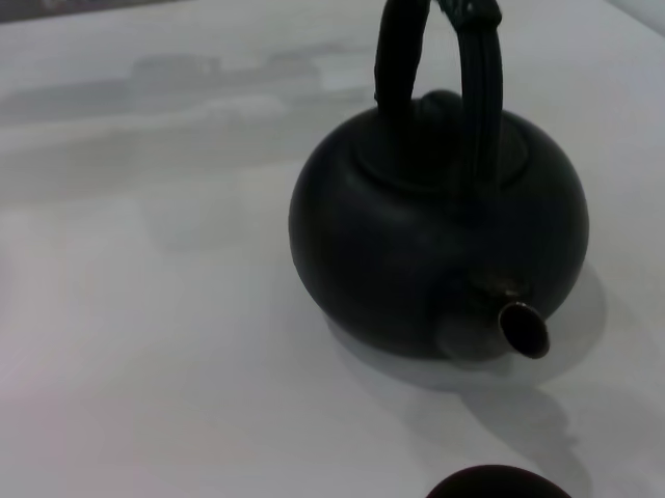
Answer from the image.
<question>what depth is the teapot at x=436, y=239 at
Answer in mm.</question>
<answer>238</answer>
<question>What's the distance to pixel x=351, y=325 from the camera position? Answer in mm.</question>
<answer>269</answer>
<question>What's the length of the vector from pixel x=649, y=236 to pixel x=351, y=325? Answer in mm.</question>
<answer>190</answer>
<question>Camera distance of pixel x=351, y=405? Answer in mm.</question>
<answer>278</answer>
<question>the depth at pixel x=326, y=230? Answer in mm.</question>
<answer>262</answer>
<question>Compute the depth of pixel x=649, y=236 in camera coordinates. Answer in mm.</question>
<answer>352</answer>
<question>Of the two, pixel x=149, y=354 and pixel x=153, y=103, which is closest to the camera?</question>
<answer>pixel x=149, y=354</answer>
